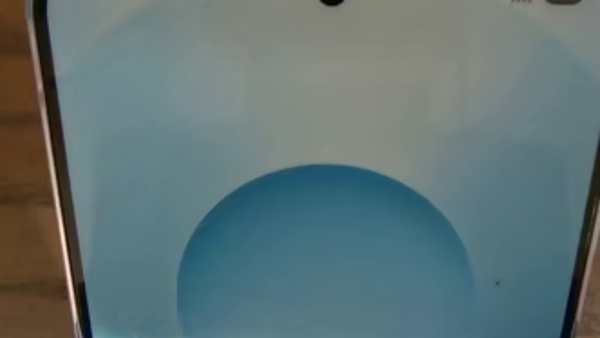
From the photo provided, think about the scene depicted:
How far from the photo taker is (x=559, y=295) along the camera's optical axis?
3.04 inches

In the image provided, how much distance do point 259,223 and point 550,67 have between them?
0.04m

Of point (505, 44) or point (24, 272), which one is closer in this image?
point (505, 44)

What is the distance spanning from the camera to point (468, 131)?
7.0 cm

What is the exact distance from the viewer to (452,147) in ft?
0.23

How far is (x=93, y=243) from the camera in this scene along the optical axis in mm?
77

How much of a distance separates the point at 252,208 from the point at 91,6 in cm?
3.0

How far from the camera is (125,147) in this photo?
0.238 ft

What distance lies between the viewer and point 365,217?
0.07 m

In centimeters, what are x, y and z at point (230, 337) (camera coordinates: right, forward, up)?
(-1.0, 8.0, -2.3)

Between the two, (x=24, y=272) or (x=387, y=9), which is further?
(x=24, y=272)

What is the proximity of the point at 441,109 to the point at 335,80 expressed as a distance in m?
0.01

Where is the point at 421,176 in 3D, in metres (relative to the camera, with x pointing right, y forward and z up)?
(0.015, 0.072, -0.001)

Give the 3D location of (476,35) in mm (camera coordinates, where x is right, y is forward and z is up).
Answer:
(20, 67, 15)

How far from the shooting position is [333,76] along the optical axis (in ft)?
0.23

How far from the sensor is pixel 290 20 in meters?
0.07

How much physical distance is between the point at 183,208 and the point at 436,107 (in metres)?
0.03

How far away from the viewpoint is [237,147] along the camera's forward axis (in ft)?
0.24

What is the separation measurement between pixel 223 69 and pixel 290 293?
3.0 centimetres
